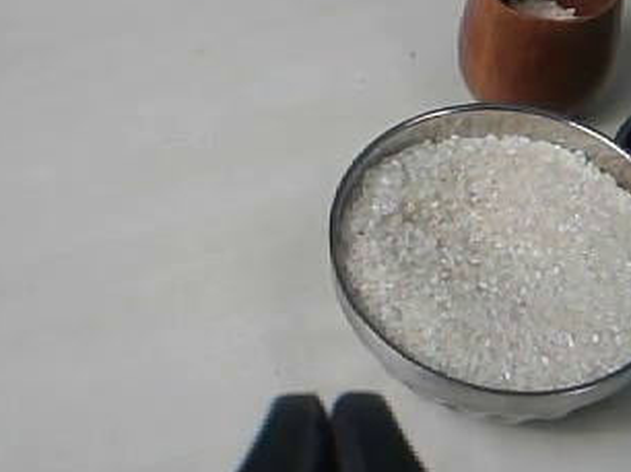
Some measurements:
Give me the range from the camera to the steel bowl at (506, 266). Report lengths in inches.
Close to 16.3 inches.
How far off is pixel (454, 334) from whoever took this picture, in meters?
Close to 0.381 meters.
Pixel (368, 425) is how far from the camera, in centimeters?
Around 10.6 centimeters.
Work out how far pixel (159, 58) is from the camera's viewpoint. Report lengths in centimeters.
54.3 centimeters or so.
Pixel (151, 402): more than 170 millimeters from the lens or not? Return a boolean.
true
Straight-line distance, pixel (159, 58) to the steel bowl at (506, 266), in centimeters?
Looks like 23.4 centimeters.
